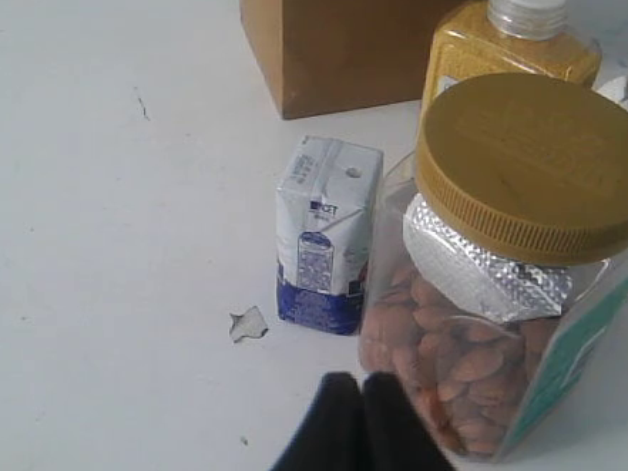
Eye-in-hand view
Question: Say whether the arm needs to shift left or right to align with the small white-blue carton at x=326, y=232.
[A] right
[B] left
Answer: B

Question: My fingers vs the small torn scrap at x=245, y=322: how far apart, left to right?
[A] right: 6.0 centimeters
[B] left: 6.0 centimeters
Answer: B

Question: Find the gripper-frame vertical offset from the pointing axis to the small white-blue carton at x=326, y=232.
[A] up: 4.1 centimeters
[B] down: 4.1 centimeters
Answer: B

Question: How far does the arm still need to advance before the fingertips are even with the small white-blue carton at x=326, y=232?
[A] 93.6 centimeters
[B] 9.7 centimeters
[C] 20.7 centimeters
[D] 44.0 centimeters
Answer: C

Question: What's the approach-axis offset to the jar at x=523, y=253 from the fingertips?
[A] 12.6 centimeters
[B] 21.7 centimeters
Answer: A

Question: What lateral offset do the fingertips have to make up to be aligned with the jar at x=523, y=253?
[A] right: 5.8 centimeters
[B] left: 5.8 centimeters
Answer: A

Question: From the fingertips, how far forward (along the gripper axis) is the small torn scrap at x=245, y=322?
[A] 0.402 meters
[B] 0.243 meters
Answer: B

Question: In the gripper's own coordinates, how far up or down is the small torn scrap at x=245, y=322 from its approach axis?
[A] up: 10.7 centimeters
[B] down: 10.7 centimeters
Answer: B

